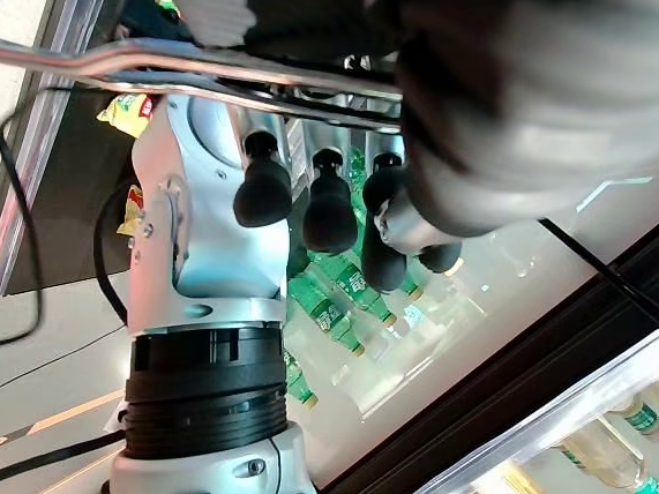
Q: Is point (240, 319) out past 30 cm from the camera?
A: no
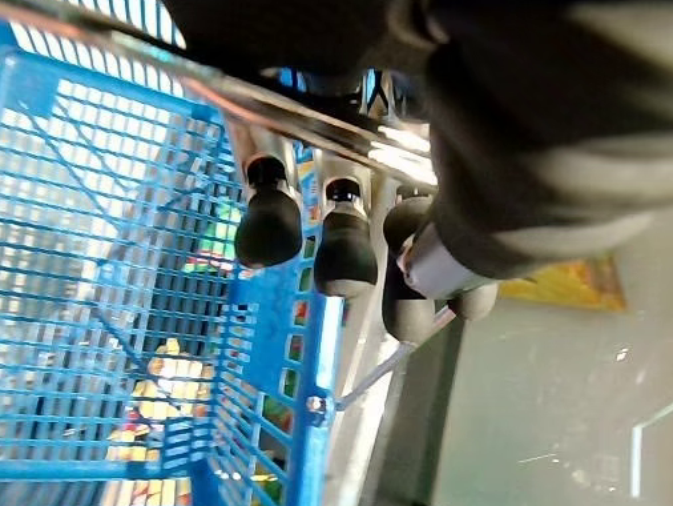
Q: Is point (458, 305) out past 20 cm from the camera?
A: no
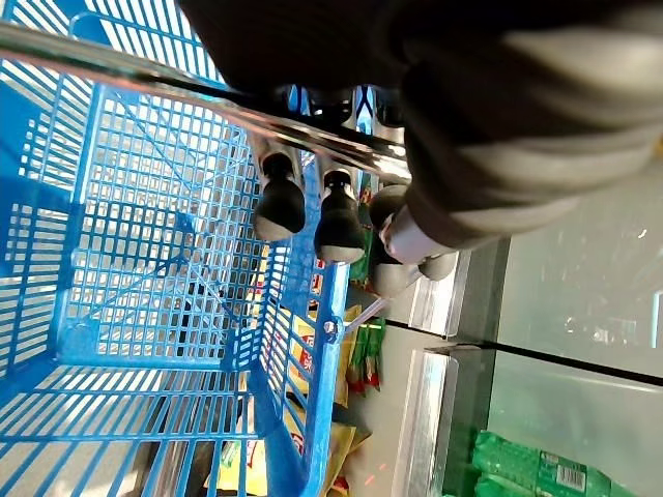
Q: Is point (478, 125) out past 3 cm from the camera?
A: yes
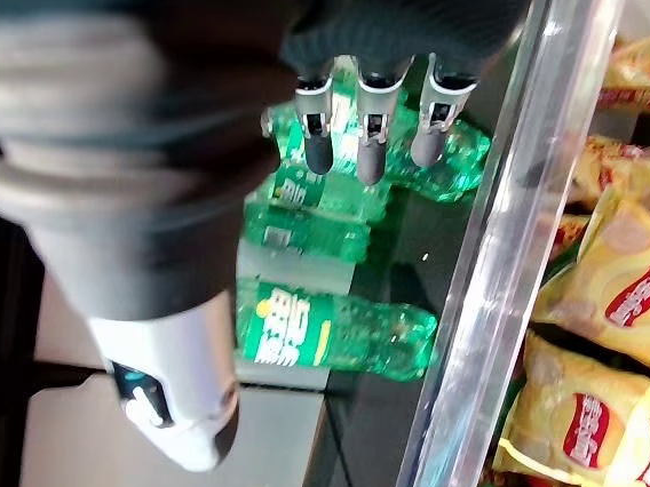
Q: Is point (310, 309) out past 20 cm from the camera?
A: yes
